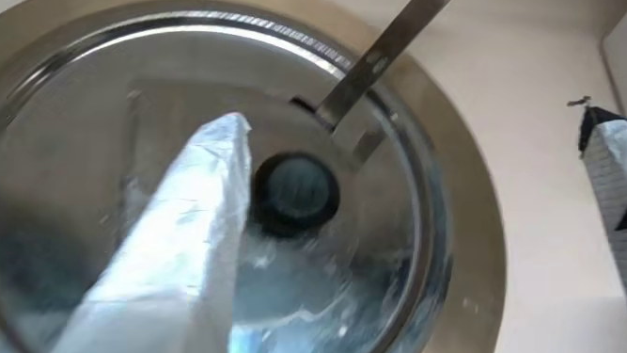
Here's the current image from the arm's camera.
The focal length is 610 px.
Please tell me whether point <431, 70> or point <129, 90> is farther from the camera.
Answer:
point <431, 70>
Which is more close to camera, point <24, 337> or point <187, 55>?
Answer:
point <24, 337>
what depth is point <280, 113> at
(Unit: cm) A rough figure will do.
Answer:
34
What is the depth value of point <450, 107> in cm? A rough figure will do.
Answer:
37
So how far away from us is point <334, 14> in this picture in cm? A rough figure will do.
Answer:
37
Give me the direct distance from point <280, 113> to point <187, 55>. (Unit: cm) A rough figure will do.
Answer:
6
